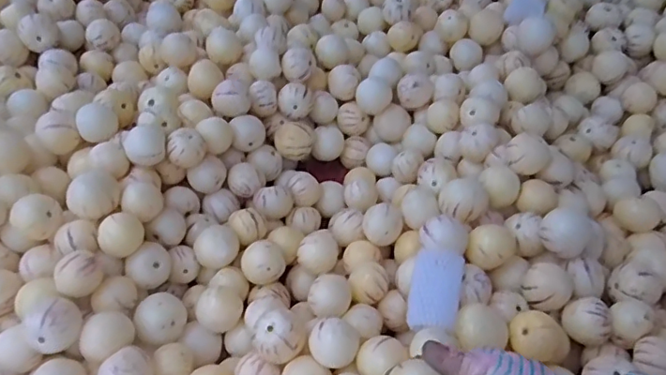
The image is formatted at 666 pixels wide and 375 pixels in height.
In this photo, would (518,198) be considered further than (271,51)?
No

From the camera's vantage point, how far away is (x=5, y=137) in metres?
0.620

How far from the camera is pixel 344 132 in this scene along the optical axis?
817 millimetres

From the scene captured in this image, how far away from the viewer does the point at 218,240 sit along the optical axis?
64.6cm

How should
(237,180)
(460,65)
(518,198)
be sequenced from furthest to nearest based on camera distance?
(460,65) > (237,180) > (518,198)

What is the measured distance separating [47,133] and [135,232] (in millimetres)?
176

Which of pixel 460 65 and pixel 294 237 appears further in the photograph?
pixel 460 65

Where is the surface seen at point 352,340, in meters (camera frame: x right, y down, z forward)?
(0.019, 0.149, 0.528)

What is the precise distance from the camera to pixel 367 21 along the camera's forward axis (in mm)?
960

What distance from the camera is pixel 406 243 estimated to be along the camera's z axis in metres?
0.637

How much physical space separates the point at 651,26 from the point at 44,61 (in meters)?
0.939

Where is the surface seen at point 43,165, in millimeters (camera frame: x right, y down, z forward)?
(-354, -27, 664)

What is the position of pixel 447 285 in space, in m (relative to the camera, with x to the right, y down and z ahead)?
(0.115, 0.098, 0.543)

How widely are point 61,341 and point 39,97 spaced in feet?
1.210

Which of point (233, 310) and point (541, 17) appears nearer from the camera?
point (233, 310)

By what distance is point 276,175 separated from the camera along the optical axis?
2.469 feet

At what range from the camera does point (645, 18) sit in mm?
923

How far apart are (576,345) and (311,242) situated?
30.7 cm

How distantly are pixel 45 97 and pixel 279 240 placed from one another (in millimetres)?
376

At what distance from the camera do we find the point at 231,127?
705 millimetres

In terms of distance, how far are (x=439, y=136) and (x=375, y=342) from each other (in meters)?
0.347

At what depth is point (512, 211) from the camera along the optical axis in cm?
65.3

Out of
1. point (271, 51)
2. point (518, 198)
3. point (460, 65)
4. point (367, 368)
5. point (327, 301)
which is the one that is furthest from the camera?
point (460, 65)
